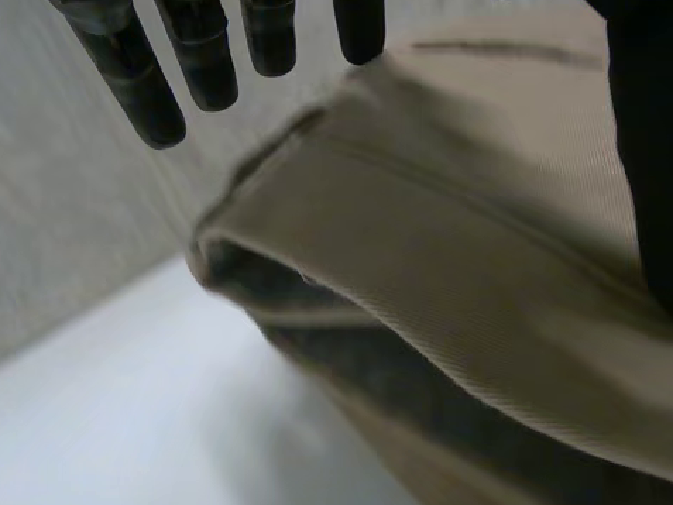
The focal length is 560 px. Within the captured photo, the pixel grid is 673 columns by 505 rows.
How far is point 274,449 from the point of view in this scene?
0.357 metres

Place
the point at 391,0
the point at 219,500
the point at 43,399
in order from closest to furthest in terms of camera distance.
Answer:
the point at 219,500 < the point at 43,399 < the point at 391,0

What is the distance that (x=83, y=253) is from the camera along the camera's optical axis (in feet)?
1.775

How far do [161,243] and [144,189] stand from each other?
55 millimetres

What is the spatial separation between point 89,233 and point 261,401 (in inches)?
10.37

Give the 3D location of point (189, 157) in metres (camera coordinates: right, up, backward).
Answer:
(-0.147, 0.096, -0.573)

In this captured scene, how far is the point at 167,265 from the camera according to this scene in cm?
57.2

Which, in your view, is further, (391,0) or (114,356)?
(391,0)

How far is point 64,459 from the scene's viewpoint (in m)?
0.397

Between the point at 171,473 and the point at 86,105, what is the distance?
345mm

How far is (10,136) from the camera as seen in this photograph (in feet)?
1.651

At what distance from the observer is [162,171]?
1.849 feet

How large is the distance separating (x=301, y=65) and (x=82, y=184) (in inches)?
10.03

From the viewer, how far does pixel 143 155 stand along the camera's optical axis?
554mm

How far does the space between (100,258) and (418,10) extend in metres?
0.458

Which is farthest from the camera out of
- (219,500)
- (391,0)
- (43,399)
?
(391,0)

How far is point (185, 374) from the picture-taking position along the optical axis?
1.435ft

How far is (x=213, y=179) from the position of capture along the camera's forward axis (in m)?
0.587

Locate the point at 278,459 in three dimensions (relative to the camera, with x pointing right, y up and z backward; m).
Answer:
(-0.036, -0.131, -0.351)

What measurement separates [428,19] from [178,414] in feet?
1.764

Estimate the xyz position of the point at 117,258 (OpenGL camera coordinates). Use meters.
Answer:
(-0.212, -0.007, -0.555)

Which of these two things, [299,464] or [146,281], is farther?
[146,281]

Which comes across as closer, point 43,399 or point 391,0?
point 43,399
